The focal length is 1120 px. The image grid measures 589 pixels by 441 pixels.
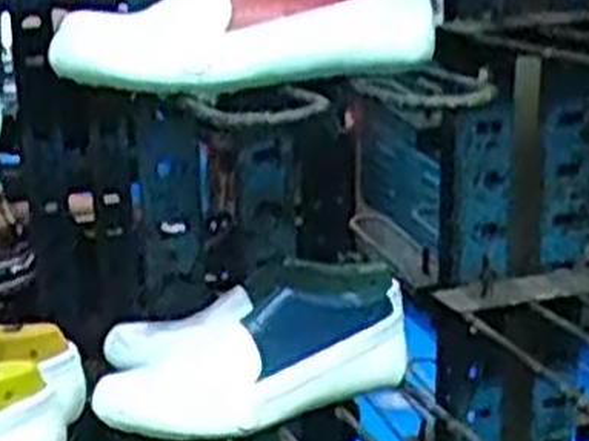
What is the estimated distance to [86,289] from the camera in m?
1.615

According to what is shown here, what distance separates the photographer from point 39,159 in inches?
61.94

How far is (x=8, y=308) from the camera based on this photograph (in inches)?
69.98

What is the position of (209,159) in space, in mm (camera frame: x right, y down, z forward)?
(-76, -55, 1000)

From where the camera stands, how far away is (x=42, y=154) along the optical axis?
5.156 feet

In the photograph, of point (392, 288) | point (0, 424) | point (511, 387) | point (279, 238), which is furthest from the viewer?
point (511, 387)

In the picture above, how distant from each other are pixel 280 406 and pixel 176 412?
0.078 m

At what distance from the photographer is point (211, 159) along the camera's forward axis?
3.280 ft

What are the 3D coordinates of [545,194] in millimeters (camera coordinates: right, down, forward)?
(256, -27, 1157)

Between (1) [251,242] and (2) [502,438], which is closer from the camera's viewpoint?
(1) [251,242]

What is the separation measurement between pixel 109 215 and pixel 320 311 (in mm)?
813

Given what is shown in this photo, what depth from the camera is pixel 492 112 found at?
1.109 metres

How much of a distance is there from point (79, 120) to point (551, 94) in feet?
2.269

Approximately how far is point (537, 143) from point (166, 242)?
0.395 metres

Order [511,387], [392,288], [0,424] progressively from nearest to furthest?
1. [0,424]
2. [392,288]
3. [511,387]

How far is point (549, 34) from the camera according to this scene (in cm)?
107.7

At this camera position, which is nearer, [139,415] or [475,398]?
[139,415]

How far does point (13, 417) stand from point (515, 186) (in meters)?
0.591

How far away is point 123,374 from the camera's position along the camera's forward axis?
2.677 feet

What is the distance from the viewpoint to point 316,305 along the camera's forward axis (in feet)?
2.808

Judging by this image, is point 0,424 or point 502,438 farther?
point 502,438

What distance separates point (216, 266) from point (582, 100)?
1.331ft

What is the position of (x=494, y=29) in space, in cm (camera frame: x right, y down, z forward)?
(19.1, -18.2, 107.6)
